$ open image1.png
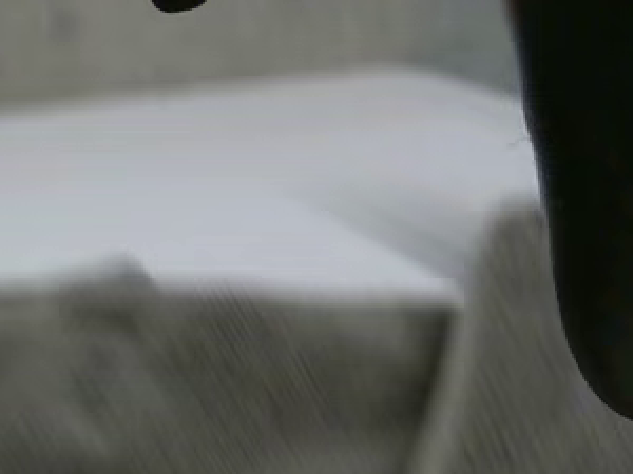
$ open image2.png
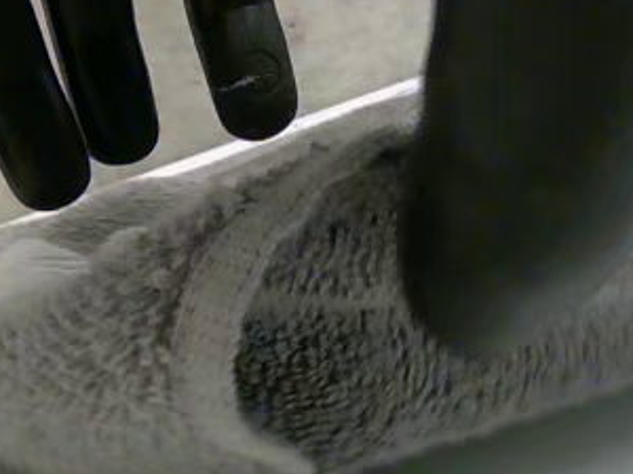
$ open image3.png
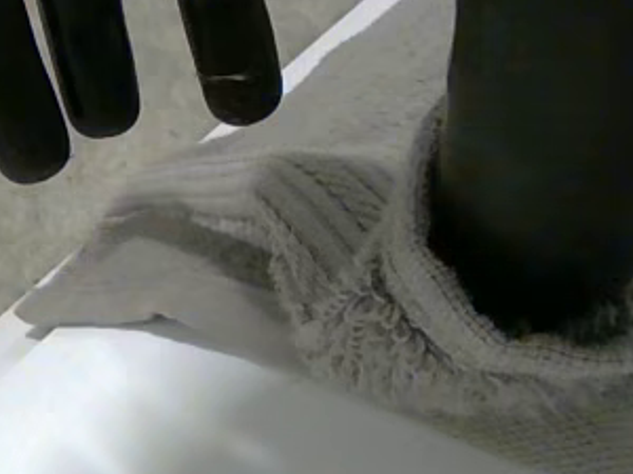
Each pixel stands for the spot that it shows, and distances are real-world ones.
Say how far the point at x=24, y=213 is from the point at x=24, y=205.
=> About 0.006 m apart.
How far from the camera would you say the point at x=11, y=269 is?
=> The point at x=11, y=269 sits about 0.525 m away.
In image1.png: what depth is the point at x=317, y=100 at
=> Depth: 0.833 m.
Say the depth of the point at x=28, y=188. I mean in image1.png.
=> Somewhere near 0.555 m.
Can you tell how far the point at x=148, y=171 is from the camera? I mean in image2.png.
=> The point at x=148, y=171 sits about 0.653 m away.
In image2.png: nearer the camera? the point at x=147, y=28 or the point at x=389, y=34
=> Going with the point at x=147, y=28.
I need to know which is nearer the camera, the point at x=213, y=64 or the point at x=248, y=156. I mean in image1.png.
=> The point at x=248, y=156 is closer to the camera.
